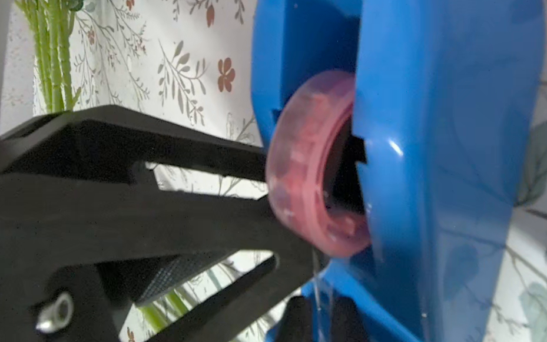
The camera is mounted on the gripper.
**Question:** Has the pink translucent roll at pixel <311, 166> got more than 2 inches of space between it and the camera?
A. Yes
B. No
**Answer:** A. Yes

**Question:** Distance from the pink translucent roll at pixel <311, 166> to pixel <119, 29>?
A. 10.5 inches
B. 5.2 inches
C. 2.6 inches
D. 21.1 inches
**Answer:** A. 10.5 inches

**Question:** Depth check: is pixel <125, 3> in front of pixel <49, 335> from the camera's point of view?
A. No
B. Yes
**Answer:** A. No

